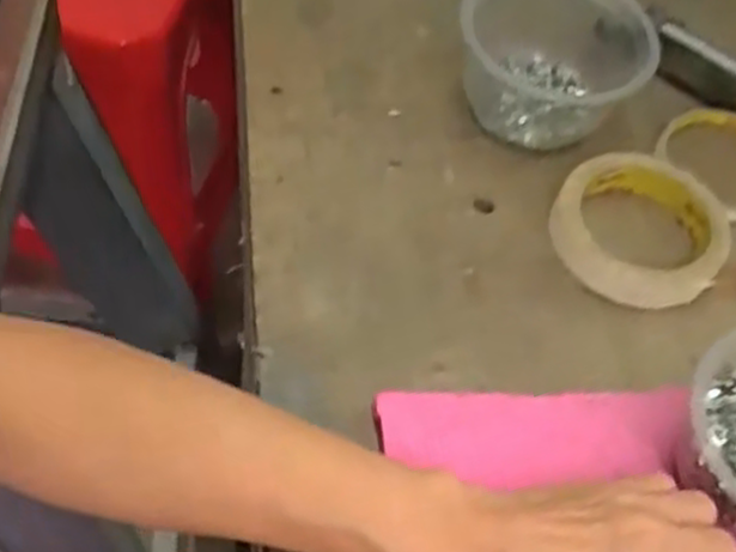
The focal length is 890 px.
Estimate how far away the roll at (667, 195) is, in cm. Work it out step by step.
Edge pixels: (549, 231), (731, 231)
Actual size ≈ 10.5 cm
Size in the image = 731 - 549 = 182 px
Distance from the camera = focal length × actual size / size in the image = 890 × 10.5 / 182 = 51.3 cm
